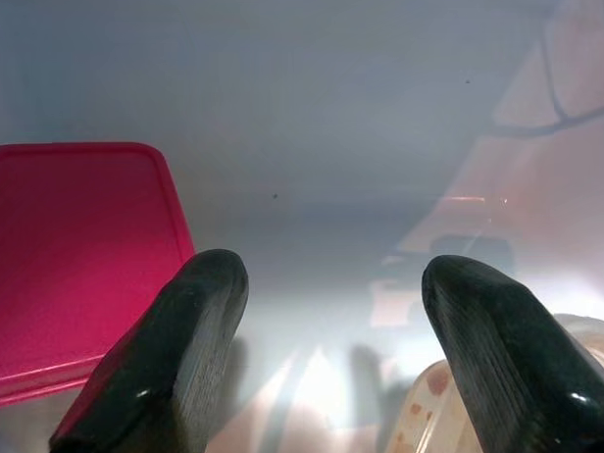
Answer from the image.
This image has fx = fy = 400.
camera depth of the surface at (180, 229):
0.144 metres.
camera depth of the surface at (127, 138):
0.192 metres.
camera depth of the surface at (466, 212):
0.296 metres.
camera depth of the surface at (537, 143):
0.281 metres.
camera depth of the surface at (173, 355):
0.061 metres.
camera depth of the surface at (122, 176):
0.154 metres.
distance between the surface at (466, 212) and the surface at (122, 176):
0.240 metres.
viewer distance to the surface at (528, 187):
0.294 metres.
